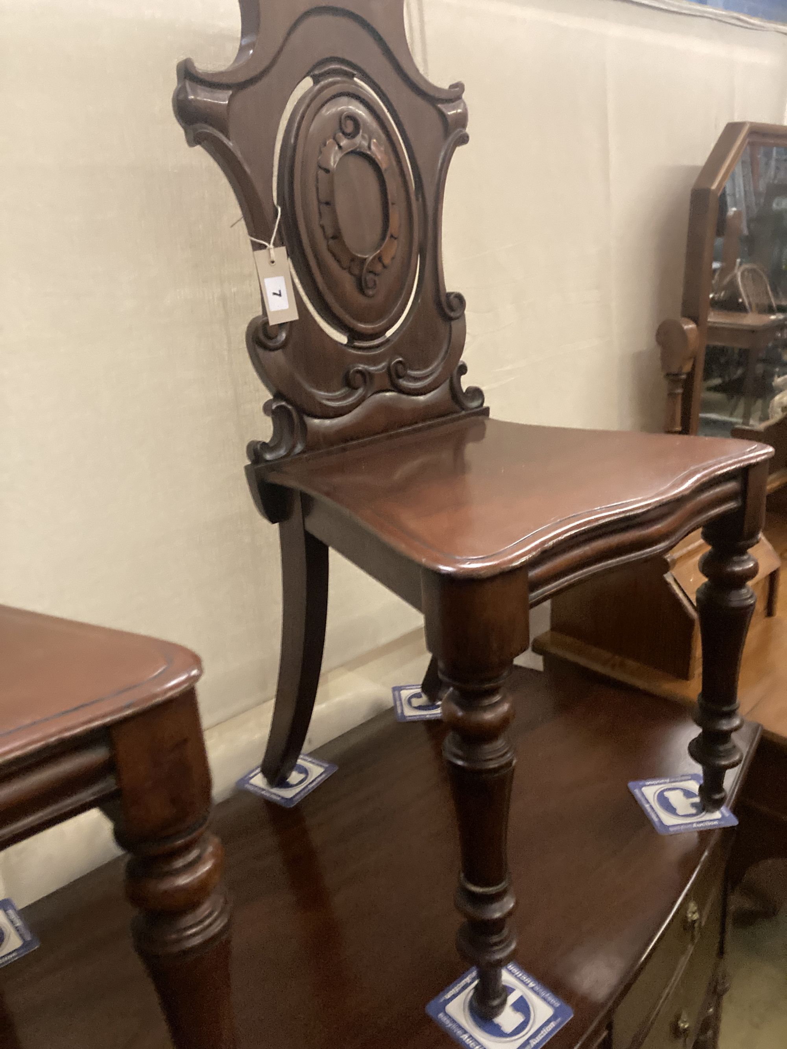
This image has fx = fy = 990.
[request] Quick one: depth of the paper auction tag? No need to be exact. Answer in a sentence.
[reply] The paper auction tag sits 93 centimetres from the camera.
[request] From this vantage point, how far off is the chair seat near (505, 487)? No need to be exact. Answer in a sentence.
[reply] Relative to the camera, the chair seat near (505, 487) sits at a depth of 85 centimetres.
[request] How much distance separates the camera from the surface at (163, 399)? No need to be exact. Answer in a sentence.
[reply] The surface at (163, 399) is at a depth of 104 centimetres.
